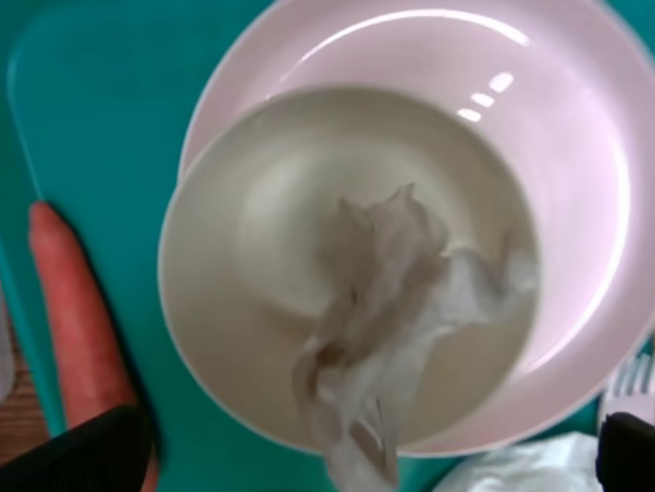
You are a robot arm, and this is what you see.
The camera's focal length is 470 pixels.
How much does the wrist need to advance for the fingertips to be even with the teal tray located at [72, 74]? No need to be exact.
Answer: About 123 millimetres
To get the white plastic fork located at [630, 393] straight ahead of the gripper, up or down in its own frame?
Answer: Down
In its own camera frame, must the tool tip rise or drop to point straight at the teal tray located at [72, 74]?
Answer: Up
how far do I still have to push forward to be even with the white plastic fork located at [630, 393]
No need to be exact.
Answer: About 86 millimetres
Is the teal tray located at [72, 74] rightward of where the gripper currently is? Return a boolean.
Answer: False
